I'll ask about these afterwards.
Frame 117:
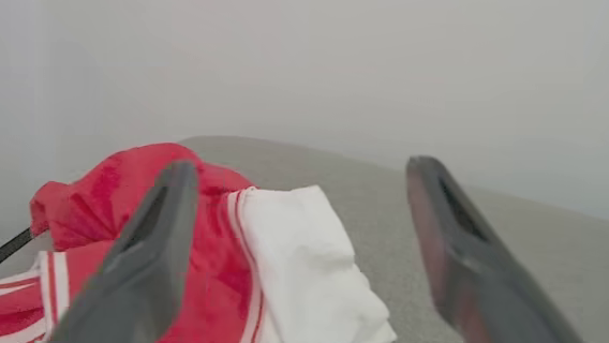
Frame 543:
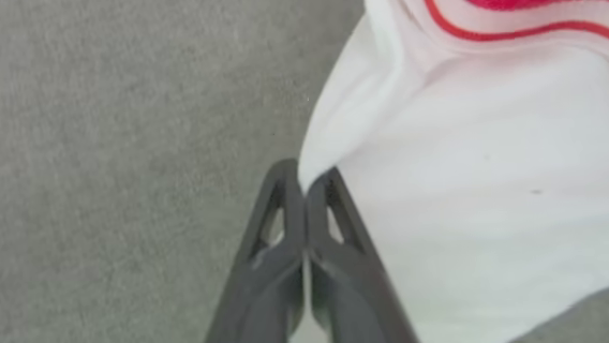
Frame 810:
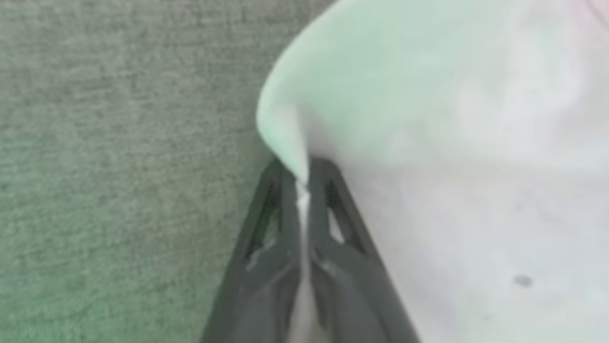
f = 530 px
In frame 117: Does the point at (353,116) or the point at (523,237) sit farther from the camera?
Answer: The point at (353,116)
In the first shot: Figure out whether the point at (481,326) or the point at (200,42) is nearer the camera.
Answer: The point at (481,326)
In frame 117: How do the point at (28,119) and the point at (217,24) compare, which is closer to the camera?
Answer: The point at (217,24)
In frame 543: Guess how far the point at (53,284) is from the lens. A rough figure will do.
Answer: 7 in
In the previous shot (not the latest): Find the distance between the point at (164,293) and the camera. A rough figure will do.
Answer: 7 in
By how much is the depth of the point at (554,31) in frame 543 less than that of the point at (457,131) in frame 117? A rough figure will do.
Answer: 21 in
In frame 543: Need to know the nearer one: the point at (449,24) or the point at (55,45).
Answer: The point at (449,24)
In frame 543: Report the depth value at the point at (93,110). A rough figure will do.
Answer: 7 in
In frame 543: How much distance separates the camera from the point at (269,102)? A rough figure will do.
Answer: 7 in
